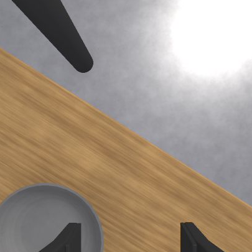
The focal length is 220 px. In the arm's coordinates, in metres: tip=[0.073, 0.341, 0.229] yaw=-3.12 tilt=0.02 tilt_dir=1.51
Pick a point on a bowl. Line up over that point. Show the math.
Bowl: at (40, 225)
Spot straight below the gripper: (130, 182)
Error right in the picture ≈ -0.114 m
Error up in the picture ≈ -0.053 m
Picture right, in the arm's axes = (cos(yaw), sin(yaw)) = (cos(-3.12), sin(-3.12)) = (-1.000, -0.022)
Picture up, in the arm's axes = (-sin(yaw), cos(yaw)) = (0.022, -1.000)
Move = error right * picture right + error up * picture up = -0.114 * (-1.000, -0.022) + (-0.053) * (0.022, -1.000) = (0.113, 0.056) m
Goal = tip + move = (0.073, 0.341) + (0.113, 0.056) = (0.186, 0.397) m
Distance to move = sqrt(0.113^2 + 0.056^2) = 0.126 m
Lined up before moving (within 0.02 m)? 0.126 >= 0.02, so no
